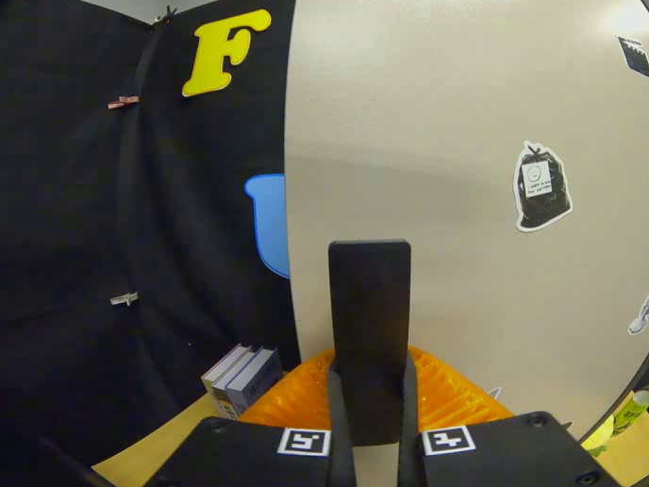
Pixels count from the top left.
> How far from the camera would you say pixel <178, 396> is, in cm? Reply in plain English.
Measured from the camera, pixel <178, 396> is 83cm away.
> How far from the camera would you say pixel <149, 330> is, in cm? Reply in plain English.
Measured from the camera, pixel <149, 330> is 82cm away.
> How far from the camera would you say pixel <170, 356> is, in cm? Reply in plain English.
Measured from the camera, pixel <170, 356> is 83cm away.
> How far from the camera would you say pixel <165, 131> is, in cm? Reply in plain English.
Measured from the camera, pixel <165, 131> is 78cm away.
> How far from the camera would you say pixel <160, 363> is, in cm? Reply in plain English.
Measured from the camera, pixel <160, 363> is 83cm away.
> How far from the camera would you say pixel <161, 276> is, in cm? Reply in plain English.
Measured from the camera, pixel <161, 276> is 81cm away.
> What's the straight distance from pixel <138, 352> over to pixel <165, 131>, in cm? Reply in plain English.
The straight-line distance between pixel <138, 352> and pixel <165, 131> is 77cm.
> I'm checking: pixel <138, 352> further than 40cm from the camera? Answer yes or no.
Yes
